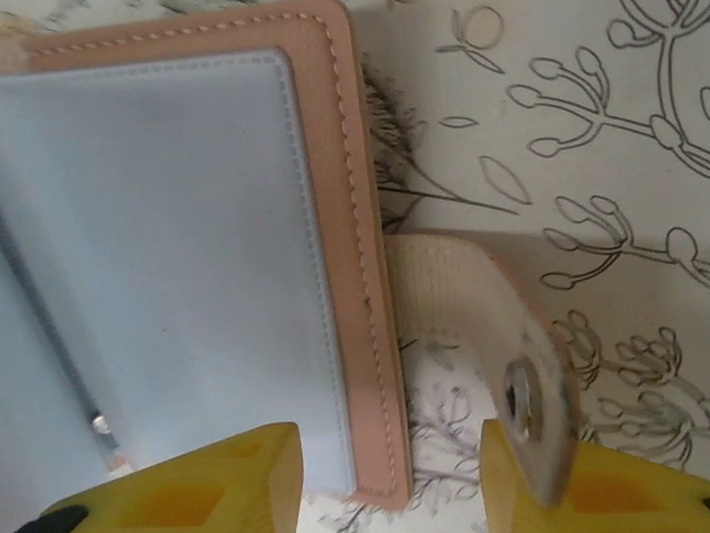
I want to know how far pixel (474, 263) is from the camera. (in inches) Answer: I'd say 3.6 inches.
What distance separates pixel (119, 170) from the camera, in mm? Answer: Depth: 105 millimeters.
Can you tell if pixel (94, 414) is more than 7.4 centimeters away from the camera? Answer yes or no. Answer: yes
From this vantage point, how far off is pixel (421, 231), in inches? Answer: Its depth is about 3.9 inches.
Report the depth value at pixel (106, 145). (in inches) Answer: About 4.1 inches from the camera.
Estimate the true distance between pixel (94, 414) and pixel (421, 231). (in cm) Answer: Estimated: 10.7 centimeters.
